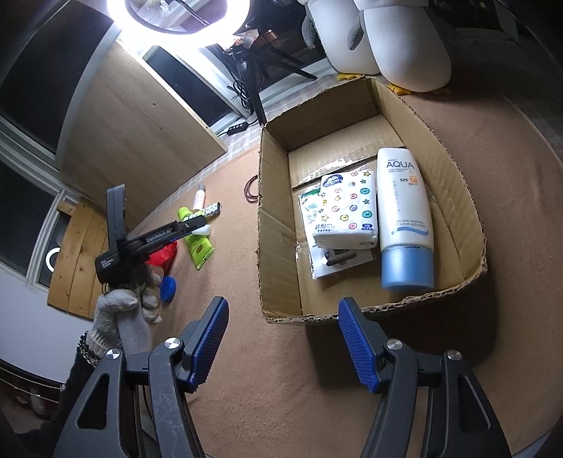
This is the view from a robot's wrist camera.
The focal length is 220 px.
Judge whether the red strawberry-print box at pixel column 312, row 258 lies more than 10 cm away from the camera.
not in frame

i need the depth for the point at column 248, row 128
45 cm

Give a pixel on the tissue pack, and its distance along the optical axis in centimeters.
column 347, row 211, 17 cm

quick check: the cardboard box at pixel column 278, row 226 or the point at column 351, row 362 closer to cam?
the point at column 351, row 362

